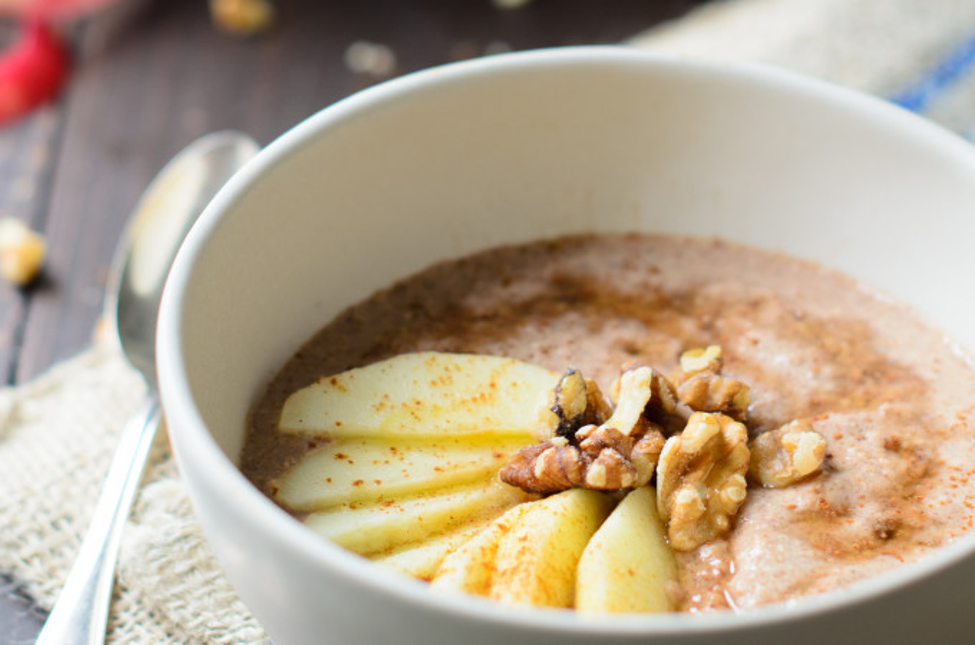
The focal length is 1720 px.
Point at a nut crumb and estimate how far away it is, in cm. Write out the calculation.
Pixel: (786, 455)
Endpoints: (749, 473), (822, 436)
Apparent size = √((822 − 749)² + (473 − 436)²) = 82 px
Actual size ≈ 1.4 cm
Distance = focal length × actual size / apparent size = 1720 × 1.4 / 82 = 29.4 cm
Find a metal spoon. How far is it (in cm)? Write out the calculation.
Pixel: (136, 347)
Endpoints: (72, 639), (197, 141)
Apparent size = √((197 − 72)² + (639 − 141)²) = 513 px
Actual size ≈ 10.9 cm
Distance = focal length × actual size / apparent size = 1720 × 10.9 / 513 = 36.5 cm
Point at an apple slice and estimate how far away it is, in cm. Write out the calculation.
Pixel: (427, 400)
Endpoints: (284, 406), (554, 392)
Apparent size = √((554 − 284)² + (406 − 392)²) = 270 px
Actual size ≈ 4.7 cm
Distance = focal length × actual size / apparent size = 1720 × 4.7 / 270 = 29.9 cm
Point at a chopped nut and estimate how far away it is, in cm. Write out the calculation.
Pixel: (701, 479)
Endpoints: (683, 549), (720, 414)
Apparent size = √((720 − 683)² + (549 − 414)²) = 140 px
Actual size ≈ 2.3 cm
Distance = focal length × actual size / apparent size = 1720 × 2.3 / 140 = 28.3 cm
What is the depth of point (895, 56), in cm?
42.2
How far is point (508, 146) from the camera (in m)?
0.339
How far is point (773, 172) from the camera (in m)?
0.338
